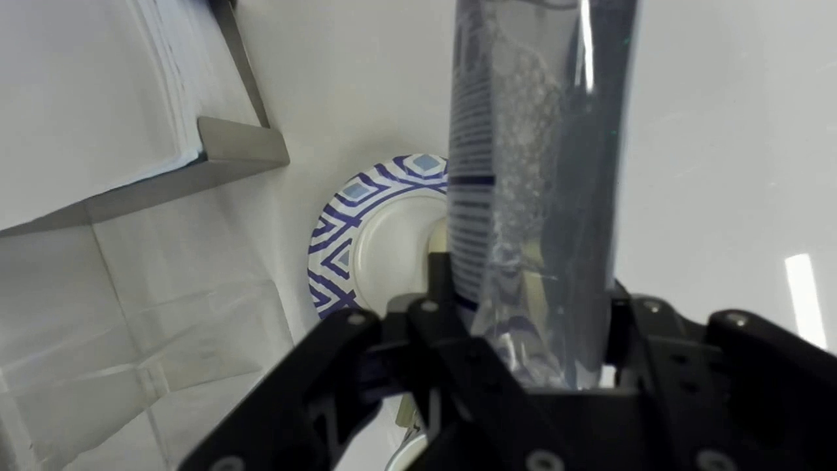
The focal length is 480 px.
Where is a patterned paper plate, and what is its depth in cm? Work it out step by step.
Pixel: (382, 213)
Edge pixels: (312, 233), (427, 237)
Apparent size = sqrt((427 - 312)^2 + (237 - 233)^2) = 115 px
Physical size ≈ 8.2 cm
Distance from the camera = focal length * physical size / apparent size = 480 * 8.2 / 115 = 34.2 cm
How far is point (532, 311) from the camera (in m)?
0.144
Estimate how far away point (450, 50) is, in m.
0.329
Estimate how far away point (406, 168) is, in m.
0.308
